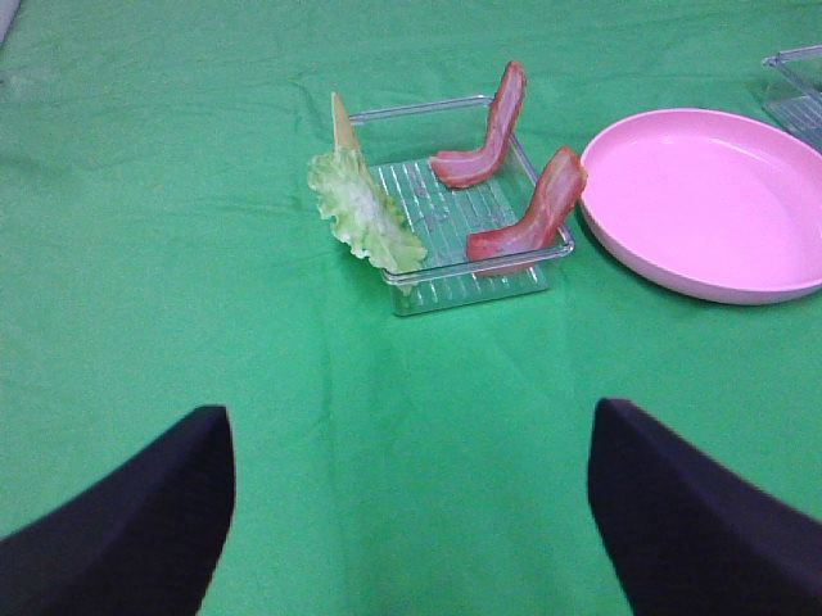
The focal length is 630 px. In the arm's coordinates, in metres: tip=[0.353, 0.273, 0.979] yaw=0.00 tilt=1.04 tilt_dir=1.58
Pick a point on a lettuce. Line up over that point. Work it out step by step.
Lettuce: at (369, 221)
Going straight down, the gripper lands: below the picture
Offset right in the picture ≈ -0.025 m
Offset up in the picture ≈ 0.251 m
Picture right, in the arm's axes = (cos(yaw), sin(yaw)) = (cos(0.00), sin(0.00)) = (1.000, 0.000)
Picture up, in the arm's axes = (-sin(yaw), cos(yaw)) = (0.000, 1.000)
Move = offset right · picture right + offset up · picture up = -0.025 · (1.000, 0.000) + 0.251 · (0.000, 1.000) = (-0.025, 0.251) m
Target = tip + move = (0.353, 0.273) + (-0.025, 0.251) = (0.328, 0.524) m
Distance to move = √((-0.025)² + 0.251²) = 0.252 m
Lined up already (within 0.02 m)? 0.252 ≥ 0.02, so no
